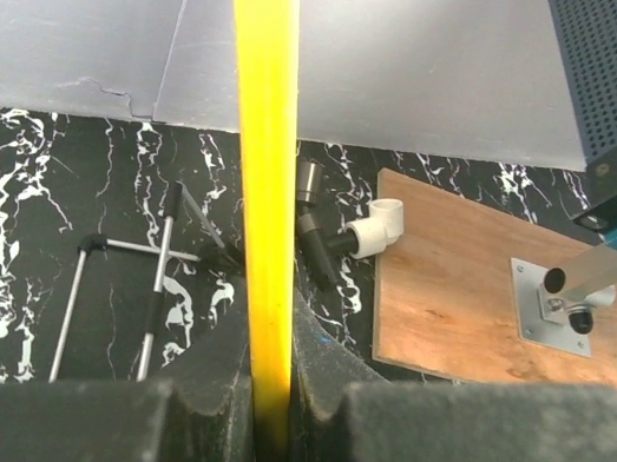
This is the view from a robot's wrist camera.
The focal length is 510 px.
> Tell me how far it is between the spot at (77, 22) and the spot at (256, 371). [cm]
About 39.4 cm
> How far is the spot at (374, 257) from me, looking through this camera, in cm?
About 53.5 cm
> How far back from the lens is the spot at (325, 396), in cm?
About 7.2 cm
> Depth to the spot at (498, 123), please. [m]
About 0.630 m
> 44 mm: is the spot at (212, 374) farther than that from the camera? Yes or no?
Yes
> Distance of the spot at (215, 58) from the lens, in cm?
About 44.7 cm
